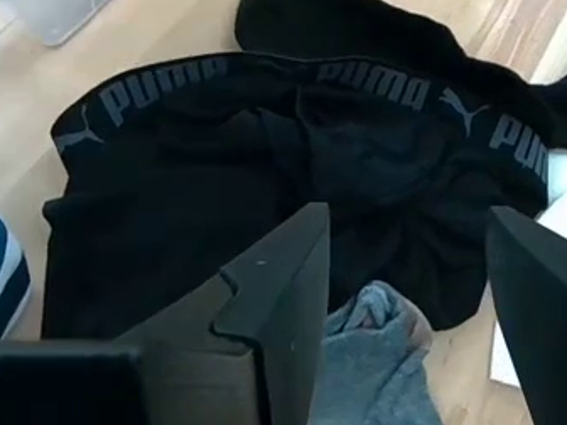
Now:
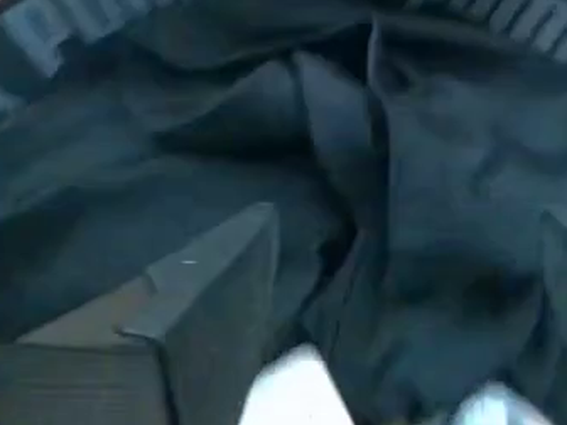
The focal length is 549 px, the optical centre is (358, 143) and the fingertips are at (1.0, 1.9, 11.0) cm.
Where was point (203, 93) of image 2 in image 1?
[207, 131]
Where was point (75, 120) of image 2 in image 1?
[134, 147]
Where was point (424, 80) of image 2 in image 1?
[330, 119]
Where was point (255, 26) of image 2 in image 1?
[233, 94]
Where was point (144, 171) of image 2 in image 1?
[175, 172]
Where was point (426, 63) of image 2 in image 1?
[329, 110]
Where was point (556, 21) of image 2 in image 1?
[398, 84]
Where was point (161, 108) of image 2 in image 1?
[183, 139]
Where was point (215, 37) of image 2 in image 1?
[211, 102]
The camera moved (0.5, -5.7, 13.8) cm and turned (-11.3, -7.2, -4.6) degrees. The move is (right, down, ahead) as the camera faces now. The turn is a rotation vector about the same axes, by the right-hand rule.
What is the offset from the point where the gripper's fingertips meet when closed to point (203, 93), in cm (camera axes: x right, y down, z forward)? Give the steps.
Match in image 1: (207, 131)
Lens distortion: small
Corrected for the turn = (207, 131) rotated by (11.3, 7.2, 4.6) degrees = (282, 13)
Disparity in y = 13 − 93 = -80 px
Pixels from centre = 13 − 143 = -130 px
Depth = (focal length × move down − pixels from centre × move ahead) / disparity = (549 × (-5.7) − (-130) × 13.8) / (-80) = (-3129.3 − (-1794)) / (-80) = -1335.3 / (-80) = 16.7 cm
Right of the camera = (x − centre x) × depth / focal length = (203 − 358) × 16.7 / 549 = -4.7 cm
Down from the camera = (y − centre y) × depth / focal length = (93 − 143) × 16.7 / 549 = -1.5 cm
Offset = (right, down, depth) − fingertips = (-4.7, -1.5, 16.7) − (1.0, 1.9, 11.0) = (-5.7, -3.4, 5.7) cm
Between the fingers? no
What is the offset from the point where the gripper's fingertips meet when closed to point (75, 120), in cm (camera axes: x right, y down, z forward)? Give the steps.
Match in image 1: (134, 147)
Lens distortion: small
Corrected for the turn = (134, 147) rotated by (11.3, 7.2, 4.6) degrees = (212, 25)
Disparity in x = 212 − 75 = 137 px
Pixels from centre = 212 − 358 = -146 px
Depth = (focal length × move right − pixels from centre × move ahead) / disparity = (549 × 0.5 − (-146) × 13.8) / 137 = (274.5 − (-2014.8)) / 137 = 2289.3 / 137 = 16.7 cm
Right of the camera = (x − centre x) × depth / focal length = (75 − 358) × 16.7 / 549 = -8.6 cm
Down from the camera = (y − centre y) × depth / focal length = (120 − 143) × 16.7 / 549 = -0.7 cm
Offset = (right, down, depth) − fingertips = (-8.6, -0.7, 16.7) − (1.0, 1.9, 11.0) = (-9.6, -2.6, 5.7) cm
Between the fingers? no
